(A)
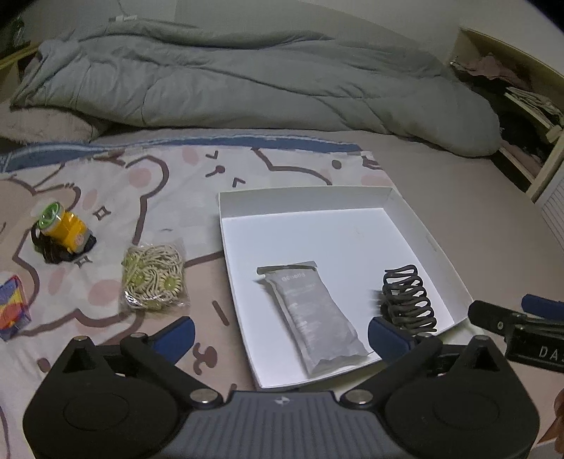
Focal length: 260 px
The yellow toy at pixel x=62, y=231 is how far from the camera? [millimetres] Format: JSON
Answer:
{"value_mm": 280}
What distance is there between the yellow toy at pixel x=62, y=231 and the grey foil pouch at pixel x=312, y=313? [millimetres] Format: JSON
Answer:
{"value_mm": 364}
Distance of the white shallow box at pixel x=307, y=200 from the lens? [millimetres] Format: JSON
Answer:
{"value_mm": 416}
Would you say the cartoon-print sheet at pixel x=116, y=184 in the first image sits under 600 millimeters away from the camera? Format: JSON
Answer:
{"value": true}
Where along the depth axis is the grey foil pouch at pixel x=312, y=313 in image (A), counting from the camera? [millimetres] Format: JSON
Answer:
{"value_mm": 290}
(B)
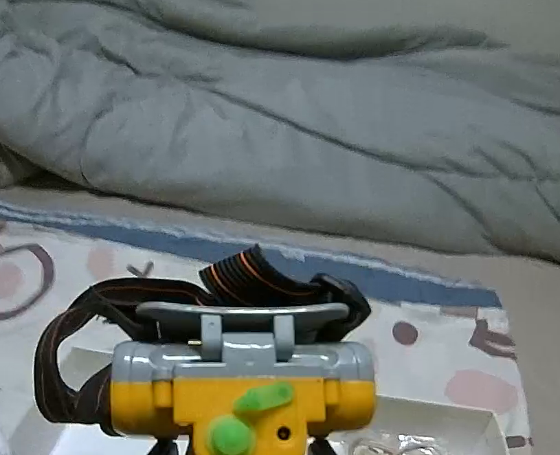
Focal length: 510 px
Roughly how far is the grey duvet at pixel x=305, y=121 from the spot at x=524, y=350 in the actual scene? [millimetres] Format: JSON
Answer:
{"value_mm": 397}
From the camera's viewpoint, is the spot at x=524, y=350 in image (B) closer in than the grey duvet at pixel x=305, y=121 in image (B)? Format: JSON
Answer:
{"value": true}
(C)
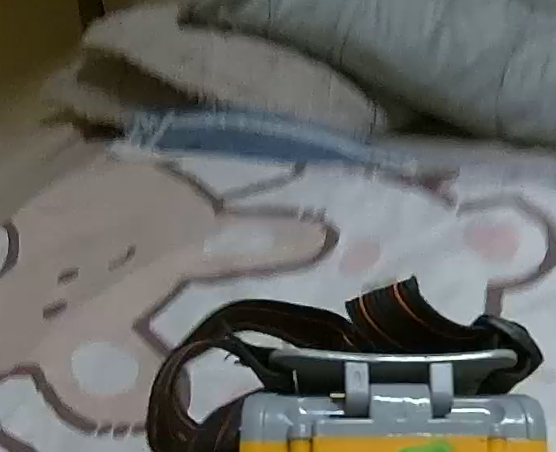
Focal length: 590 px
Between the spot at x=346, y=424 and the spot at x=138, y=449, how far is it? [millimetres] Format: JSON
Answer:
{"value_mm": 265}
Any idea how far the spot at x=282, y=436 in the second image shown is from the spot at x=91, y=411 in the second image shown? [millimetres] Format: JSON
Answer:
{"value_mm": 58}
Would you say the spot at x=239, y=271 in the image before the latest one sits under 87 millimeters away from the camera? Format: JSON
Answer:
{"value": false}
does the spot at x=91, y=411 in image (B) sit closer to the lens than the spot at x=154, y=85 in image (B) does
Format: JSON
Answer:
{"value": true}
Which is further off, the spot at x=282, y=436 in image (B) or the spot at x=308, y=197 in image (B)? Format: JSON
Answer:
{"value": "spot at x=308, y=197 in image (B)"}
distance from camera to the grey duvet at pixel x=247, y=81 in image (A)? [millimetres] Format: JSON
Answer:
{"value_mm": 581}
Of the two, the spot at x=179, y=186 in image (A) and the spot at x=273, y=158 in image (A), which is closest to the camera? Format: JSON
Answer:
{"value": "spot at x=179, y=186 in image (A)"}
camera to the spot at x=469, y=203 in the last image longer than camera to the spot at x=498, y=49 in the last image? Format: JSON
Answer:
{"value": false}
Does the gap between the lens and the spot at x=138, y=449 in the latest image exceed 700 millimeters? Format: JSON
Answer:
{"value": false}
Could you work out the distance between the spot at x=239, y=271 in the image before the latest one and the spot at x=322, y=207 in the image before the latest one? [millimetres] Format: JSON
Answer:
{"value_mm": 510}
